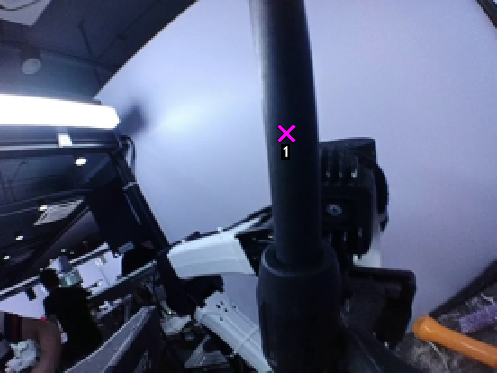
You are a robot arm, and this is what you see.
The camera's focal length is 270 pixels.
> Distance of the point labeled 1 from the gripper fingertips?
Around 7.5 cm
